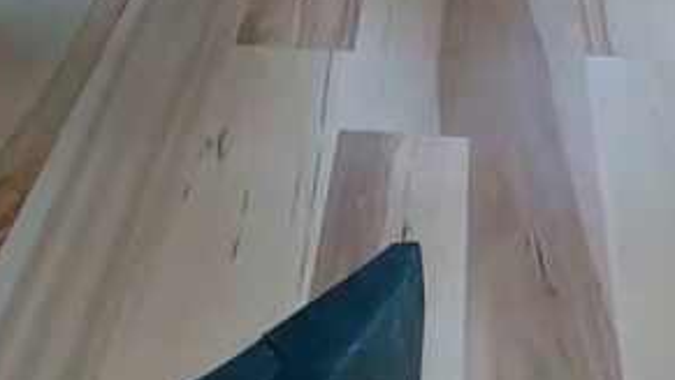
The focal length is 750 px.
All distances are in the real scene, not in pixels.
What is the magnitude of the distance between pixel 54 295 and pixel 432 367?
10.4cm

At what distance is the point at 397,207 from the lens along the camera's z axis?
23.8 centimetres

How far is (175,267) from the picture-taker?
0.754 feet

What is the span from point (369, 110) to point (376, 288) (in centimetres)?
18.2

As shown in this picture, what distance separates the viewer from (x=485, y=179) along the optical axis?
0.796ft

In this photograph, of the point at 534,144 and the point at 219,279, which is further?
the point at 534,144

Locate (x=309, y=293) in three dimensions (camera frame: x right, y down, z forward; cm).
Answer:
(-0.6, 2.9, 22.2)

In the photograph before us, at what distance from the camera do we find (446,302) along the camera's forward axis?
0.216 metres

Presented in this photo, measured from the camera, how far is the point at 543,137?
253 mm

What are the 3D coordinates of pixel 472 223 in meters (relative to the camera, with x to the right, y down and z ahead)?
(0.042, 0.011, 0.232)

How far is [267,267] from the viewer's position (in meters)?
0.228

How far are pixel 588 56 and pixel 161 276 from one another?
17.0 cm

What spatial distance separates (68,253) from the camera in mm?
235

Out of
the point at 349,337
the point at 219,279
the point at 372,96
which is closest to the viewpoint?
the point at 349,337

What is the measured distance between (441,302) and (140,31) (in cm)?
15.7

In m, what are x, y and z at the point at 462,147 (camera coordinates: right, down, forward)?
(0.043, -0.014, 0.252)

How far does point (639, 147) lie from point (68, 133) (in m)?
0.189

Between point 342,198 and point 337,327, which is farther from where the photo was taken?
point 342,198

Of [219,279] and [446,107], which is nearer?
[219,279]

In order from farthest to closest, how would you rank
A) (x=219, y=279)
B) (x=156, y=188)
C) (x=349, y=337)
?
(x=156, y=188) > (x=219, y=279) > (x=349, y=337)

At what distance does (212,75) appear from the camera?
27.9 centimetres

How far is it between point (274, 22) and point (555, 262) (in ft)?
0.475

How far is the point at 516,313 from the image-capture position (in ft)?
0.695
